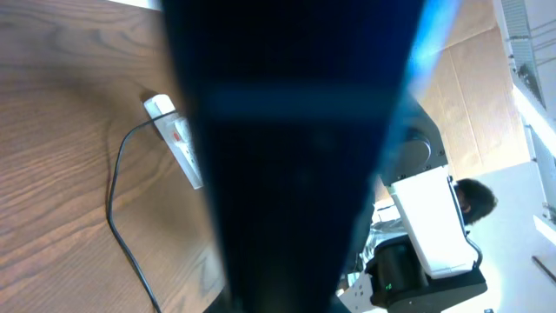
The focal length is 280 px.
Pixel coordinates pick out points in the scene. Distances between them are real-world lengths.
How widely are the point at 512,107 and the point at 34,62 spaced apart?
105.7cm

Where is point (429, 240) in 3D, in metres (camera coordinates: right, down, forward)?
(0.160, 0.089, 0.300)

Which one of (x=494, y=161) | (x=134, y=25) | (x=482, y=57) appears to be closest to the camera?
(x=134, y=25)

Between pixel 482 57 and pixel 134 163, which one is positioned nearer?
pixel 134 163

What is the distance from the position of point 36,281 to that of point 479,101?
39.49 inches

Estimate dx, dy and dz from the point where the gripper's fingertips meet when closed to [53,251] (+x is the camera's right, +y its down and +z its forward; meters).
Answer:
(-0.259, 0.074, 0.224)

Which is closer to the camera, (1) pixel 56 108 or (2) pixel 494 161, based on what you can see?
(1) pixel 56 108

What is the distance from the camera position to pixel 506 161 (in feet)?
2.713

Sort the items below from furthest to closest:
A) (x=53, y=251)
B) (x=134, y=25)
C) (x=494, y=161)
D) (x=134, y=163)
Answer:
(x=494, y=161) → (x=134, y=25) → (x=134, y=163) → (x=53, y=251)

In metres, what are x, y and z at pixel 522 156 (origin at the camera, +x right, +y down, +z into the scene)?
(0.703, -0.003, 0.811)

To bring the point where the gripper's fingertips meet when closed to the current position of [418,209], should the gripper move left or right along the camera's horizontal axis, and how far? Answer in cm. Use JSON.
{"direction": "right", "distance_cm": 13.7}

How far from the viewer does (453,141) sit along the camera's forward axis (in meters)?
0.847

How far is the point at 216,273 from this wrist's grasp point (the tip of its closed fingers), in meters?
0.531

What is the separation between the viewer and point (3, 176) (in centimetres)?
30.1

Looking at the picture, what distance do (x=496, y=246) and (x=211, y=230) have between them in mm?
4272

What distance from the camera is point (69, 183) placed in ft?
1.186

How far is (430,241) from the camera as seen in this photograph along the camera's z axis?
11.85 inches

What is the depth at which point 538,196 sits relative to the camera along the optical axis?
331.0 cm

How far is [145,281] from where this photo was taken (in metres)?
0.413

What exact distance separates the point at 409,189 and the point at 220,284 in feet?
1.470

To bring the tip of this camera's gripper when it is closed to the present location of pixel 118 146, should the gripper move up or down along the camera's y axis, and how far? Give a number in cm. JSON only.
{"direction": "up", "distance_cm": 5.1}

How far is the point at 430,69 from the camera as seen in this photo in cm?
79.5

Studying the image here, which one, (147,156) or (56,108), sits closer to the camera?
(56,108)

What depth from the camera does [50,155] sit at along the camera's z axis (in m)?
0.353

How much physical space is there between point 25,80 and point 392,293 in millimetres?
539

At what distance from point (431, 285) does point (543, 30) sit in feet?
11.116

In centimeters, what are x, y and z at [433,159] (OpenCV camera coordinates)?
(13.2, 0.2, 24.2)
